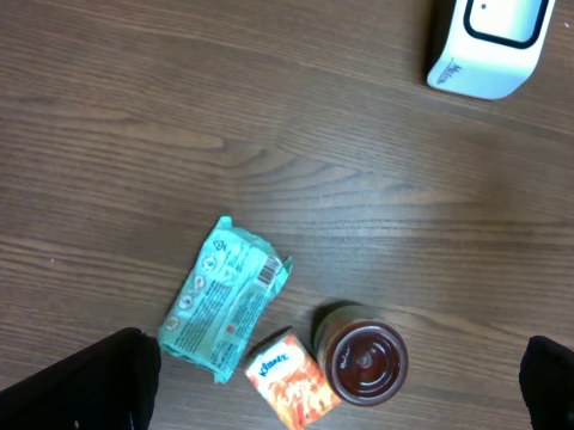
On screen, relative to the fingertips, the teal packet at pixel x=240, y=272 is higher.
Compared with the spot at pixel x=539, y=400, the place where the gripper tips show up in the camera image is higher.
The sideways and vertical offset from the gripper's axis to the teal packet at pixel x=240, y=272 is 8.2 cm left and 11.9 cm down.
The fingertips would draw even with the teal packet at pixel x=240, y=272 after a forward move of 20.8 cm.
